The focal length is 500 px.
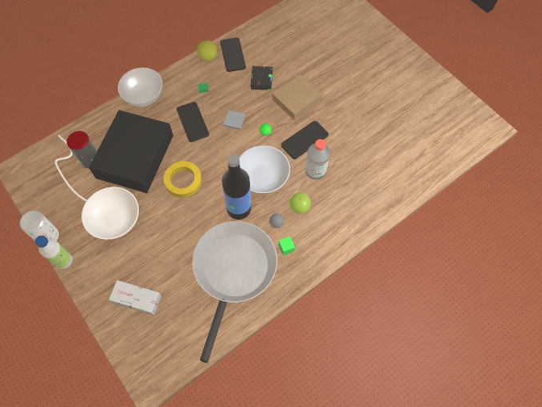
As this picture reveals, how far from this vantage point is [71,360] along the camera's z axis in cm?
192.8

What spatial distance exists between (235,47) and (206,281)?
860 millimetres

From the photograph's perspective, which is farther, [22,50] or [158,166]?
[22,50]

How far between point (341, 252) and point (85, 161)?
82.9 centimetres

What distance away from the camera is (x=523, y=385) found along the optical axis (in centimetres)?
191.4

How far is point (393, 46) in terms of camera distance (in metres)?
1.797

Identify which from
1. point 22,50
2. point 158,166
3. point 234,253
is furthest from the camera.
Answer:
point 22,50

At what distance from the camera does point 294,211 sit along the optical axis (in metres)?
1.486

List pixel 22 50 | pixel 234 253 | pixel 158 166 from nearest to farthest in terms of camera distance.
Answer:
pixel 234 253 → pixel 158 166 → pixel 22 50

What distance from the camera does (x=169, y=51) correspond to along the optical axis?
2578 millimetres

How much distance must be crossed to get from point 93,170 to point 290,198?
603mm

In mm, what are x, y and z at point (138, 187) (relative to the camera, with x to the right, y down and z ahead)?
(-406, -48, 1521)

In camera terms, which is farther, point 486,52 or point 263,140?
point 486,52

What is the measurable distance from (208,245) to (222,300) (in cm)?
17.8

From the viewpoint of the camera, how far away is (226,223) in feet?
4.777

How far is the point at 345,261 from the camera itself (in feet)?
4.785

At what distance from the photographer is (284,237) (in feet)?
4.877

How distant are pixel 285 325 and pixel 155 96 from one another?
101.1 cm

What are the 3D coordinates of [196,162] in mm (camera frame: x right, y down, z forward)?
(-238, -130, 1590)

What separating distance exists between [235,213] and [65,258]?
497 millimetres

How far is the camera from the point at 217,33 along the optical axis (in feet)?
8.632

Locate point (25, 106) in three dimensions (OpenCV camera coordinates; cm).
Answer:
(-120.7, -47.3, 242.5)

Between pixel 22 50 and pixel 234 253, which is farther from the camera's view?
pixel 22 50
